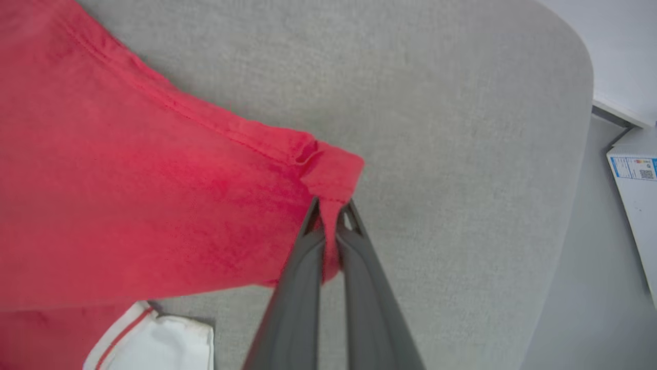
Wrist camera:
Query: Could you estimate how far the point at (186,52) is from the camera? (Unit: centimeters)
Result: about 17.8cm
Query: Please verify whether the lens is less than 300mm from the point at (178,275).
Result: yes
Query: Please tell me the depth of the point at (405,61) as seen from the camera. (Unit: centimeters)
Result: about 21.9cm
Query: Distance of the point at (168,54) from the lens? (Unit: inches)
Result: about 6.9in
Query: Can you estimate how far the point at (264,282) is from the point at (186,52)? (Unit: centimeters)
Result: about 18.1cm
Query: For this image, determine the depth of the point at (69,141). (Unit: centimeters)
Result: about 17.3cm
